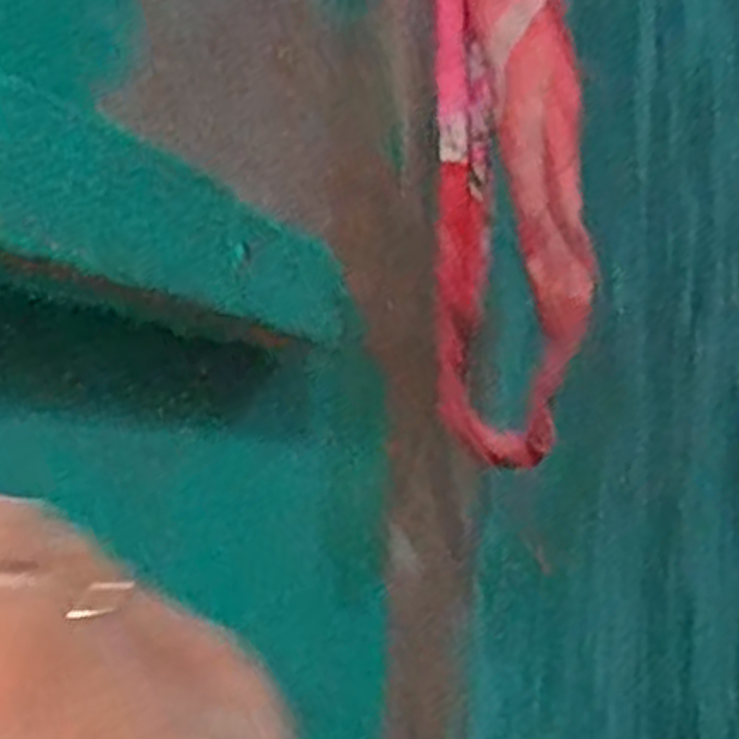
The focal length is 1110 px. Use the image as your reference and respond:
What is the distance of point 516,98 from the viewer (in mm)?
519

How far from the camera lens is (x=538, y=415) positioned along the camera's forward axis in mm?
491

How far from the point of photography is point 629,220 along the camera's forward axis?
1.800ft

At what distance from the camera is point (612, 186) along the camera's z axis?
1.832 feet

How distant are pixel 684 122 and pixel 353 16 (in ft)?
0.50

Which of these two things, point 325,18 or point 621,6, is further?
point 621,6

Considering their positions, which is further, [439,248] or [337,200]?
[439,248]

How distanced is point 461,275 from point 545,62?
106 millimetres

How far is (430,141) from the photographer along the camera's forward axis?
20.50 inches

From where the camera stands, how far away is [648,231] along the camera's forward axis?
535 millimetres

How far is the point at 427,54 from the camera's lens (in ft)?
1.73

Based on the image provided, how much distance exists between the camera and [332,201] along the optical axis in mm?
463

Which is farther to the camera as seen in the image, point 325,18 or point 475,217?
point 475,217

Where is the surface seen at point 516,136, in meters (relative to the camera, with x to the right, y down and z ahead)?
(0.069, -0.110, 0.520)

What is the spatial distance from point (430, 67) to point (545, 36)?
0.06 meters

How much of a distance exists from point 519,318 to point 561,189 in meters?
0.07

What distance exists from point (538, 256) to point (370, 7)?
13.7cm

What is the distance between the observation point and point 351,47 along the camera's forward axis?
0.47 metres

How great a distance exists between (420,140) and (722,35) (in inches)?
5.66

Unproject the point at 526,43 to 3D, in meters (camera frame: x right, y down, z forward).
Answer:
(0.073, -0.152, 0.513)

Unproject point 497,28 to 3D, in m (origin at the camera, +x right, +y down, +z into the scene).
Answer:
(0.061, -0.163, 0.523)
